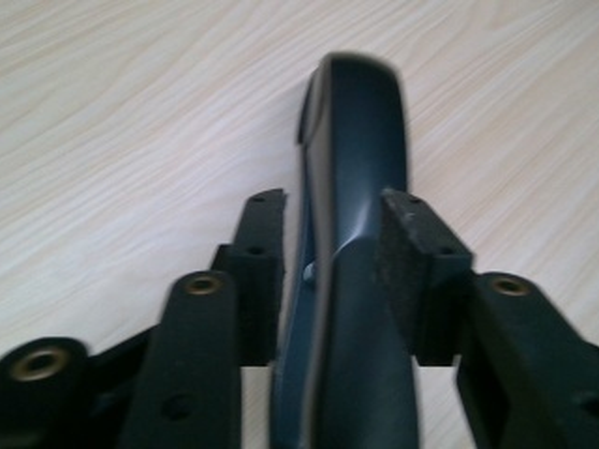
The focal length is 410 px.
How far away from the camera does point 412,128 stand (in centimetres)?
27.3

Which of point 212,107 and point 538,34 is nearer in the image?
point 212,107

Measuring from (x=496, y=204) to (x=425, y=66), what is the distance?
113 millimetres

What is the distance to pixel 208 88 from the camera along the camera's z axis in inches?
10.39

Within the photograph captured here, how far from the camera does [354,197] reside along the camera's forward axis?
0.170m

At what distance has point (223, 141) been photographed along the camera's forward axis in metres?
0.252

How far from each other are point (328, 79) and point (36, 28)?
206 mm

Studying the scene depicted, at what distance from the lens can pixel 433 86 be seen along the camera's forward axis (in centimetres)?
28.7

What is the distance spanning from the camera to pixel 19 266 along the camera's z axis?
0.700ft

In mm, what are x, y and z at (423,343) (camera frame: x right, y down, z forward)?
(25, 24, 82)

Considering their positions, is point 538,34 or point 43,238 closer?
point 43,238

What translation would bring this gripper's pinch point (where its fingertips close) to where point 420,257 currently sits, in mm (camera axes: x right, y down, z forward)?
(12, 4, -32)

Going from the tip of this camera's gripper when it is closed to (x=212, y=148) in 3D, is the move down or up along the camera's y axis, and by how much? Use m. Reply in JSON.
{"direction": "up", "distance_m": 0.048}

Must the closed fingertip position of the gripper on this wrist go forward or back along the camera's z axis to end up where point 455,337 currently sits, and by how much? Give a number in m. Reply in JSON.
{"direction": "back", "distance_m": 0.030}

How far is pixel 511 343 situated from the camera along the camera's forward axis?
0.196 ft

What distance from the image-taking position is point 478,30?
310 millimetres

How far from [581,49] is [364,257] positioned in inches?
11.55

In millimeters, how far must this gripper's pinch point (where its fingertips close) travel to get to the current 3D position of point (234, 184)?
143

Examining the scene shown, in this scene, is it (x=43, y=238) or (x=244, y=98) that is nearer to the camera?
(x=43, y=238)

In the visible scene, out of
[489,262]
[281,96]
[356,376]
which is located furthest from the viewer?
[281,96]

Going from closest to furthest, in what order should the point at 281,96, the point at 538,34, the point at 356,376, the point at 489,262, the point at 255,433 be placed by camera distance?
the point at 356,376 → the point at 255,433 → the point at 489,262 → the point at 281,96 → the point at 538,34

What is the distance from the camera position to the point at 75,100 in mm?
250

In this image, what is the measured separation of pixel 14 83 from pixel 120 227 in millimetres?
118

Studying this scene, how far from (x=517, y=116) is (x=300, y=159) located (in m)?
0.163

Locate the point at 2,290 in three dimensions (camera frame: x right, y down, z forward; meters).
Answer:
(-0.152, 0.034, 0.209)

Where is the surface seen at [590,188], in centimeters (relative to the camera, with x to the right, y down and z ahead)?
(19.9, -2.5, 27.3)
